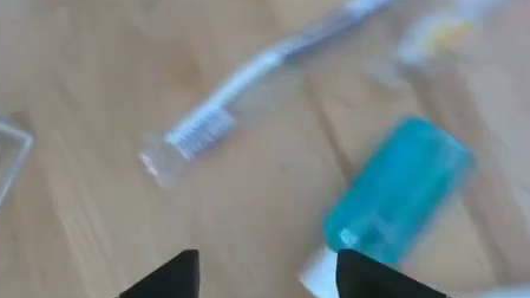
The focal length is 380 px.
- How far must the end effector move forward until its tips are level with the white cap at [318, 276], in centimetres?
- about 5.7 cm
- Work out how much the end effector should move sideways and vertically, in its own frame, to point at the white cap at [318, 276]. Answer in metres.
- right by 0.030 m, then down by 0.040 m
